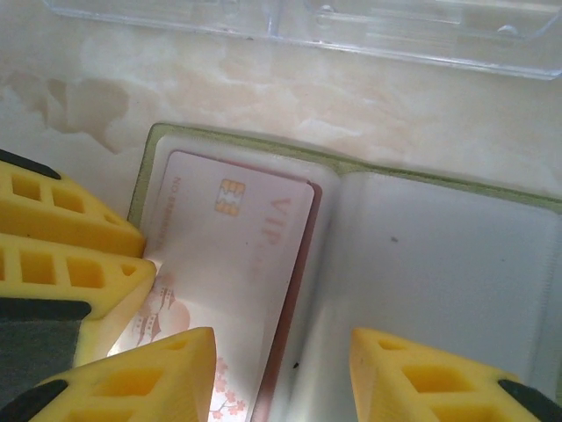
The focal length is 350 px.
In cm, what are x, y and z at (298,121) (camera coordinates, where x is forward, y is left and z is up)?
(12.6, -0.6, 3.4)

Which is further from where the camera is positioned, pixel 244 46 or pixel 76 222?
pixel 244 46

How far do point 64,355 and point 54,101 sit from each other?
0.11 metres

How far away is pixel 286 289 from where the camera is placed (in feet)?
0.37

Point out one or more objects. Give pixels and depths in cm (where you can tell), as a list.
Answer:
- olive-green card holder (264, 145): 12.7 cm
- pale pink credit card (238, 238): 11.7 cm
- clear plastic case (351, 26)

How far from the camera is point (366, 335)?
0.08 m

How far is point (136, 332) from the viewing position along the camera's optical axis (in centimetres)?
12.0

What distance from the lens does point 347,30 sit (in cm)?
12.5

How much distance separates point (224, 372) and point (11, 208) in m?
0.08

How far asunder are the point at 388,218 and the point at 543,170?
0.05 metres

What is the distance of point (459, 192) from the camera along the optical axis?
0.11m

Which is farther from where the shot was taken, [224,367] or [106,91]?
[106,91]

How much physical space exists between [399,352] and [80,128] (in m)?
0.14

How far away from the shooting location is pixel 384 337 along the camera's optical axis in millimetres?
83

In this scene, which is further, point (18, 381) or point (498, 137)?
point (498, 137)

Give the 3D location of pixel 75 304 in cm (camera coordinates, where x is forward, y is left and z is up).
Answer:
(8.2, 4.9, -2.1)

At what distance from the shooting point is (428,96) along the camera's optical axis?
0.390 feet

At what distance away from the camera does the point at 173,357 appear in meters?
0.07
